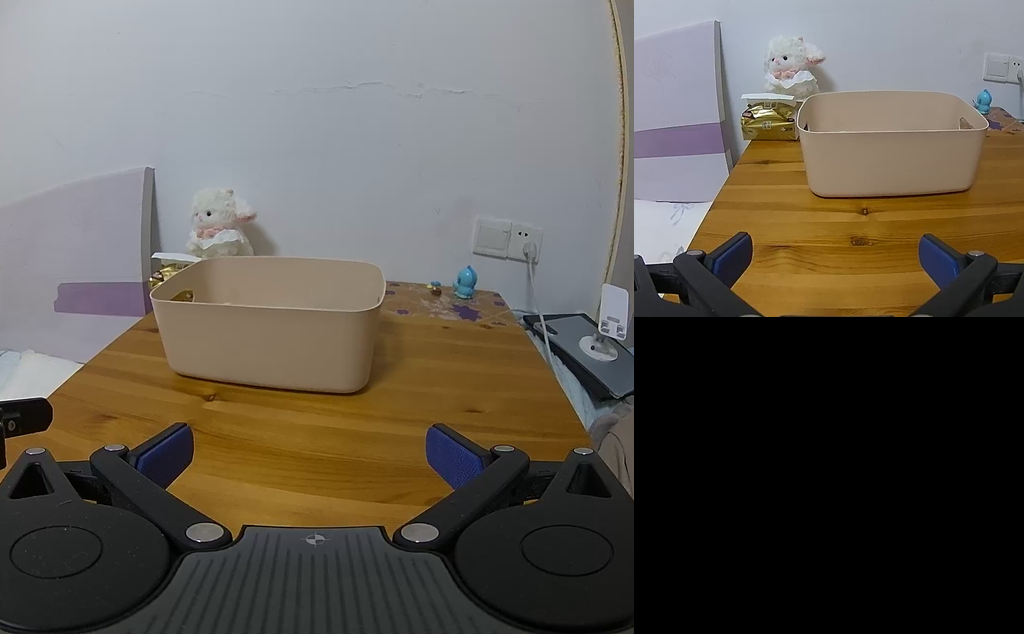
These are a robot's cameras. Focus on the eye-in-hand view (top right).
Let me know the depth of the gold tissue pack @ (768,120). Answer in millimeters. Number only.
651
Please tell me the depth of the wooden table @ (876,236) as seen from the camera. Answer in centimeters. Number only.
37.6
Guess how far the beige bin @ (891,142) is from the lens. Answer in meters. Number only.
0.383
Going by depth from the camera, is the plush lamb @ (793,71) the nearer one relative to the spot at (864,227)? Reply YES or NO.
NO
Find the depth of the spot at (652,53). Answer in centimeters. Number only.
72.7
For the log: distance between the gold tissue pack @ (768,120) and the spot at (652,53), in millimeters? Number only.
460
